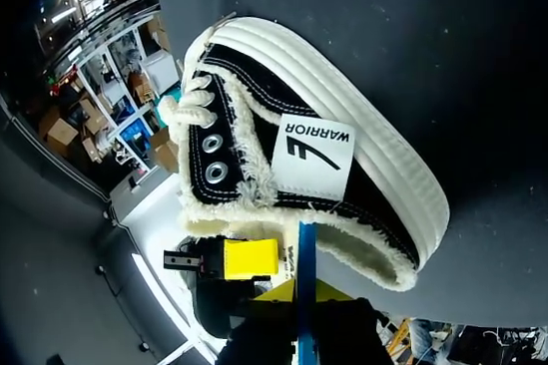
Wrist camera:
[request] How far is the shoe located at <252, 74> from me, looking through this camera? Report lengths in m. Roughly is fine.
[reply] The shoe located at <252, 74> sits about 0.10 m away.
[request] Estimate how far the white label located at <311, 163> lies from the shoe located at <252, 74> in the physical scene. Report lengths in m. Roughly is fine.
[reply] Roughly 0.07 m in a straight line.
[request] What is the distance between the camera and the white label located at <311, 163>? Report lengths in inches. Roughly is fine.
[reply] The camera is 3 in from the white label located at <311, 163>.
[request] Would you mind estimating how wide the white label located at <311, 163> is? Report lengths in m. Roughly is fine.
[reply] The white label located at <311, 163>: about 0.03 m.
